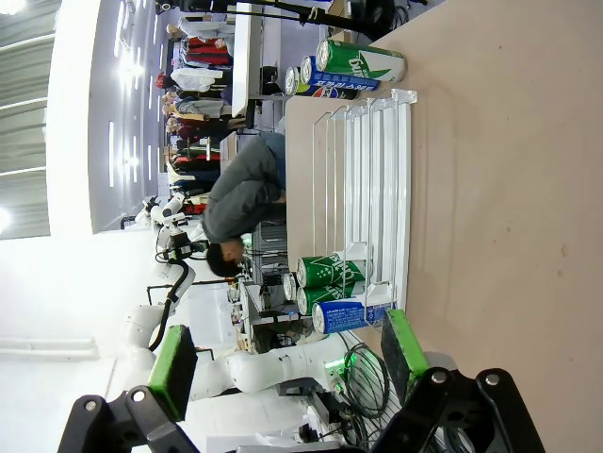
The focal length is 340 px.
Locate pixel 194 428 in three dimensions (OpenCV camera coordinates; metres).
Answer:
(-0.943, 1.709, 2.578)

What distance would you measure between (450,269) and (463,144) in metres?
0.165

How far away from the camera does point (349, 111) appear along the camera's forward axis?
0.646m

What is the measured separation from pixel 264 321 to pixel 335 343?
2007mm

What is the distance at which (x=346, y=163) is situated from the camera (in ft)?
2.278

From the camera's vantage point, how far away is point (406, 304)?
53.6 centimetres

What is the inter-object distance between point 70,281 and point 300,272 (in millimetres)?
3926

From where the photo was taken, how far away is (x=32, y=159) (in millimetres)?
2952

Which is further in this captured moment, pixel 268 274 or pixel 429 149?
pixel 268 274

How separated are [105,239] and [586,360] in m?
4.117

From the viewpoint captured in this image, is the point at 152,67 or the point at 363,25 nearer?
the point at 363,25

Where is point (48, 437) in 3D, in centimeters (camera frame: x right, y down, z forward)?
(-235.0, 188.3, 212.5)

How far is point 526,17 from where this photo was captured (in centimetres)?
25.6

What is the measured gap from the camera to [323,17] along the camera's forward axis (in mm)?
1251

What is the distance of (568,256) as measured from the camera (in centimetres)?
26.0

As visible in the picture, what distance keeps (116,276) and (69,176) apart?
4.214ft

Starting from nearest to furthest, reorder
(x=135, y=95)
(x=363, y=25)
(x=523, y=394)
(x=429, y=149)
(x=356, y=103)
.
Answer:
(x=523, y=394)
(x=429, y=149)
(x=356, y=103)
(x=363, y=25)
(x=135, y=95)

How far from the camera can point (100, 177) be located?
364.5cm

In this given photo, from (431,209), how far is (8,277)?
180.93 inches

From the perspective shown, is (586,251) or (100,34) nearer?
(586,251)

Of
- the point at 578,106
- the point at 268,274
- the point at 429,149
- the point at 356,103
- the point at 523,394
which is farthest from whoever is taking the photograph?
the point at 268,274

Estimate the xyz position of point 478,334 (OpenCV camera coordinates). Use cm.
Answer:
(22.3, 12.7, 38.3)

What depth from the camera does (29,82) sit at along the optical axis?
8.836 feet
